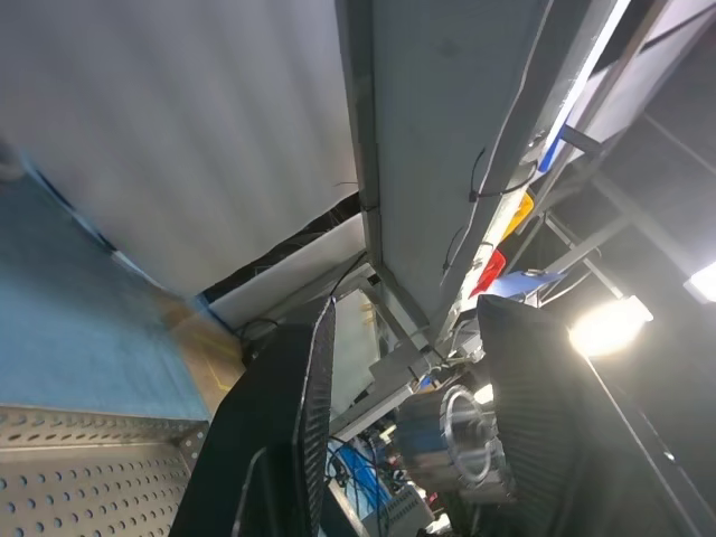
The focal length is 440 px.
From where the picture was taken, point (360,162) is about 74 cm away.
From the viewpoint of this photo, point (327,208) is 89 cm away.
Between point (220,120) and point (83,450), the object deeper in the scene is point (220,120).
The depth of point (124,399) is 41 cm.
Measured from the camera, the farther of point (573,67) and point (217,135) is point (217,135).
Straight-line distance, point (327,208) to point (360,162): 17 cm.
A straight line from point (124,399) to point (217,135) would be 38 cm long.
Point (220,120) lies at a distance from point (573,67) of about 47 cm.
